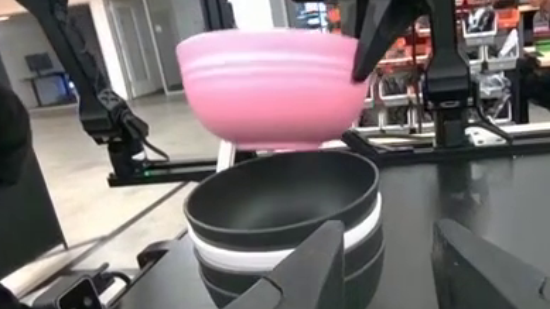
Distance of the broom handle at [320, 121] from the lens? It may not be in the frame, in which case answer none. none
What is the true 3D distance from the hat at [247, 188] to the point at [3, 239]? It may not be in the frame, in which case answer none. none
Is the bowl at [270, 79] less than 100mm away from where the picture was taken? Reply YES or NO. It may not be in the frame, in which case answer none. NO.
